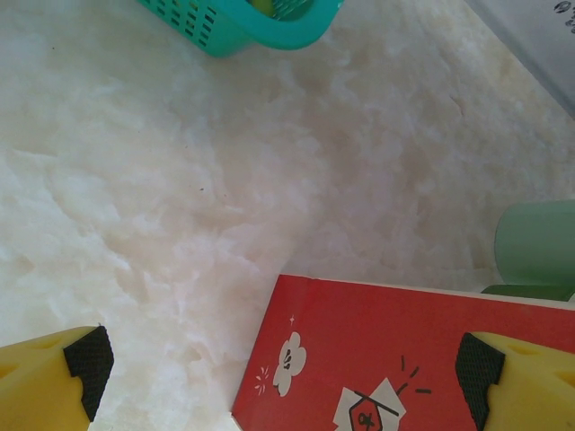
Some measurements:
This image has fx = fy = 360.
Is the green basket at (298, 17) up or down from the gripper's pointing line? Go up.
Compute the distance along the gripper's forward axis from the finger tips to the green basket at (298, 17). About 140mm along the axis.
